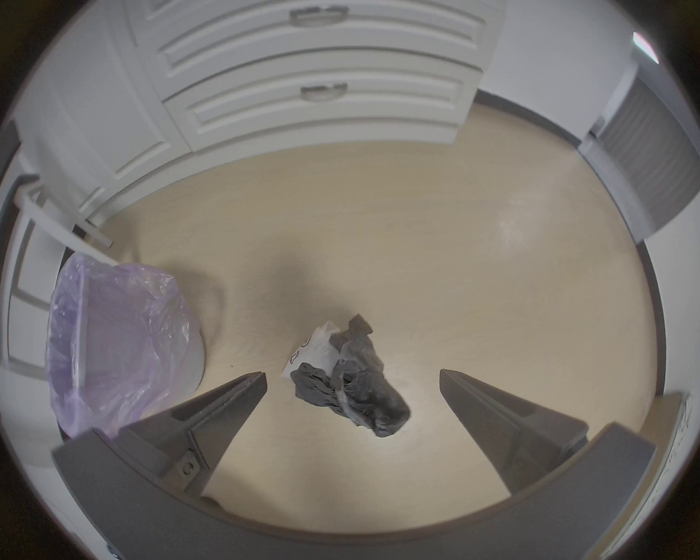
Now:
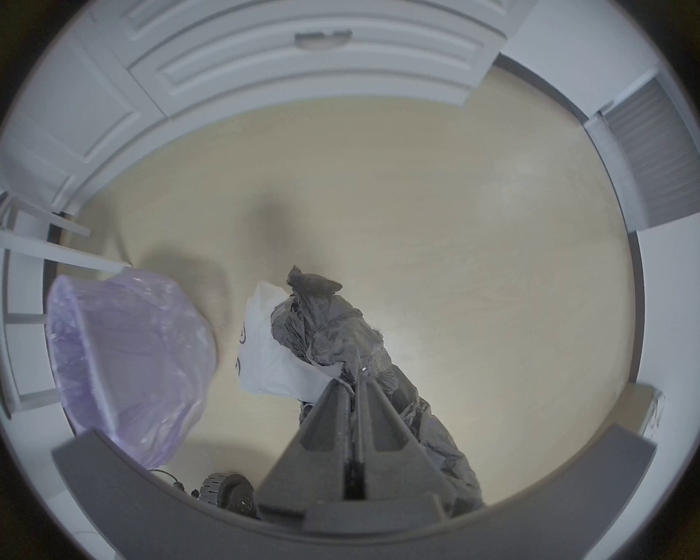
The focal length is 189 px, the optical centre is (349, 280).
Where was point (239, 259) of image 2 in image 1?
[240, 277]
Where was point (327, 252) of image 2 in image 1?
[321, 275]
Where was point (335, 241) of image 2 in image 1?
[329, 264]
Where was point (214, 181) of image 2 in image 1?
[228, 209]
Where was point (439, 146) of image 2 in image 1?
[433, 180]
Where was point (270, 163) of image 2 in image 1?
[278, 196]
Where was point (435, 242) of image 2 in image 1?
[431, 267]
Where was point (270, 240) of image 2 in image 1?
[269, 261]
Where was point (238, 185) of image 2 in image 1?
[248, 213]
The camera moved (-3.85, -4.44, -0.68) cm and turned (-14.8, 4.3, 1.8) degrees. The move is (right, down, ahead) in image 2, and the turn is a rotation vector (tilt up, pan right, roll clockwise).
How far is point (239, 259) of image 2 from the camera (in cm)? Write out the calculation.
Match in image 1: (240, 277)
Lens distortion: too large to triangulate
Depth: about 31.6 cm
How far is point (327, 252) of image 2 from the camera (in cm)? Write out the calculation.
Match in image 1: (321, 275)
Lens distortion: small
With the camera's turn undone = (321, 275) rotated by (14.8, -4.3, -1.8) degrees = (304, 225)
Shift in y = 225 - 252 = -27 px
Pixels from centre = 225 - 280 = -55 px
Depth = (focal length * move down - pixels from centre * move ahead) / shift = (189 * (-4.44) - (-55) * (-0.68)) / (-27) = (-839.16 - 37.4) / (-27) = -876.56 / (-27) = 32.5 cm
